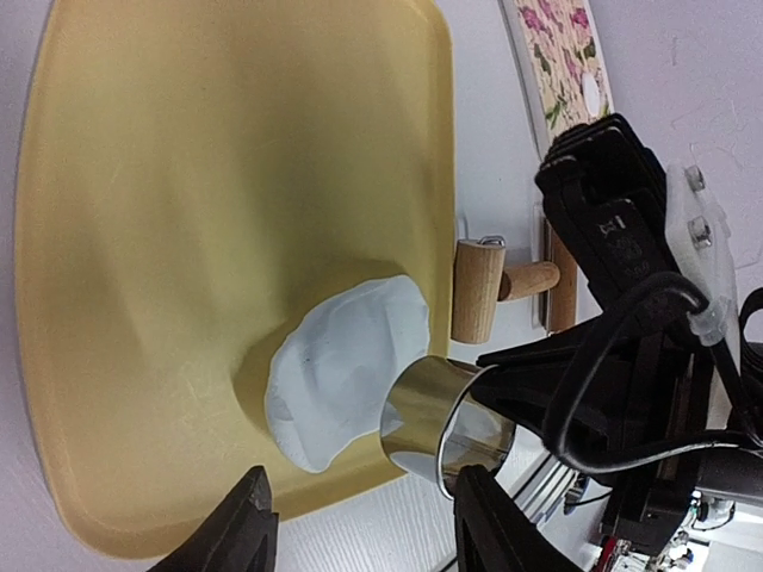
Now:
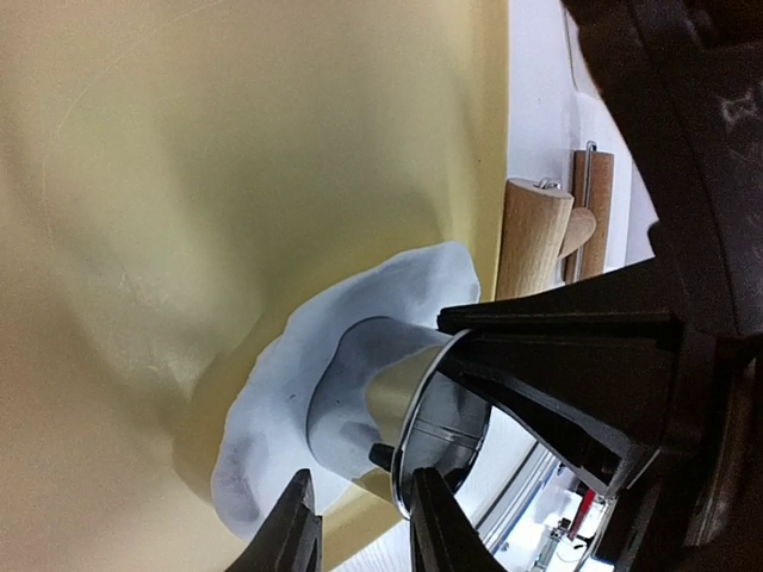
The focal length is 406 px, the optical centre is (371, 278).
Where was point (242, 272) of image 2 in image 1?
[276, 288]
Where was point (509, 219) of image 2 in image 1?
[457, 267]
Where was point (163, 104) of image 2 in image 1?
[237, 199]
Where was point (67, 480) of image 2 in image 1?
[164, 392]
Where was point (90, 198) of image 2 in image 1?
[201, 242]
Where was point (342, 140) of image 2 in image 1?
[334, 218]
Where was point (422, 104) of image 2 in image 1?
[389, 193]
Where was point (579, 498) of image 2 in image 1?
[600, 550]
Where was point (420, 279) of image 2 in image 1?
[386, 302]
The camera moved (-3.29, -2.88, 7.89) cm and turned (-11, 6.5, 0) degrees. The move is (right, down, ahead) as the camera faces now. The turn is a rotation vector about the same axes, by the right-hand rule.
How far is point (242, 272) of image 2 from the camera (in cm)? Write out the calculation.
Same point in image 1: (276, 288)
Lens distortion: small
With the camera's turn undone = (276, 288) rotated by (11, -6.5, 0) degrees = (224, 208)
Shift in y = 208 − 272 = -64 px
Pixels from centre = 208 − 278 = -70 px
Depth = (focal length × move down − pixels from centre × move ahead) / shift = (406 × (-2.88) − (-70) × 7.89) / (-64) = (-1169.28 − (-552.3)) / (-64) = -616.98 / (-64) = 9.6 cm
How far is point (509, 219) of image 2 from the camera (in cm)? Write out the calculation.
Same point in image 1: (457, 267)
Lens distortion: small
With the camera's turn undone = (457, 267) rotated by (11, -6.5, 0) degrees = (411, 188)
Shift in x = 411 − 509 = -98 px
Pixels from centre = 411 − 371 = 40 px
Depth = (focal length × move right − pixels from centre × move ahead) / shift = (406 × (-3.29) − 40 × 7.89) / (-98) = (-1335.74 − 315.6) / (-98) = -1651.34 / (-98) = 16.9 cm
